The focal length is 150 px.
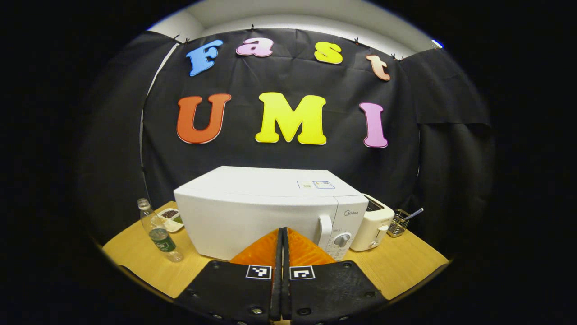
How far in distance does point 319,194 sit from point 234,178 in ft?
0.673

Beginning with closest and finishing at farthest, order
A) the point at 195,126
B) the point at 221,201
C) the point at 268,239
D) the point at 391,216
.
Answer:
the point at 268,239 → the point at 221,201 → the point at 391,216 → the point at 195,126

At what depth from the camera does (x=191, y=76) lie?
526 mm

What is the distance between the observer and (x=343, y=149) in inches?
25.66

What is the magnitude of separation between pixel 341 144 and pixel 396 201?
56.6 cm

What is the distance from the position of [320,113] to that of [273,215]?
59.4 centimetres

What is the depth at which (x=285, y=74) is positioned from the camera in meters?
0.615

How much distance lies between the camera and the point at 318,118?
2.132 feet

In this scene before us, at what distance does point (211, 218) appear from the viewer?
22.3 cm

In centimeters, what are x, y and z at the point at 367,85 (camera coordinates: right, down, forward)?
(46.9, -52.0, 62.0)

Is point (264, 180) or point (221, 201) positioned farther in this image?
point (264, 180)

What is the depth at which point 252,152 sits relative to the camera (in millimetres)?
646

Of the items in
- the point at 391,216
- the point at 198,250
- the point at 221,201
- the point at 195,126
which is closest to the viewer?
the point at 221,201

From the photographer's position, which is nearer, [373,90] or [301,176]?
[301,176]

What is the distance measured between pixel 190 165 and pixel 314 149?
612mm

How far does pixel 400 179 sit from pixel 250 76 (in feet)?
3.456

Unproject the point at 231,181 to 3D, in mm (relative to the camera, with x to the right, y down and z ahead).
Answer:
(-127, 45, 313)

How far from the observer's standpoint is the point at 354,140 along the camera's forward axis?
0.643 meters

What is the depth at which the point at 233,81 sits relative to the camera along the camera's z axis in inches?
23.01

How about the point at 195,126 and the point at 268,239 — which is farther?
the point at 195,126

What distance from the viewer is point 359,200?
0.779 feet

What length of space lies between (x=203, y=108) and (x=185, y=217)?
23.59 inches

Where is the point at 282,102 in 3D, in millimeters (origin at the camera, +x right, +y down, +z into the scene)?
(-19, -333, 633)
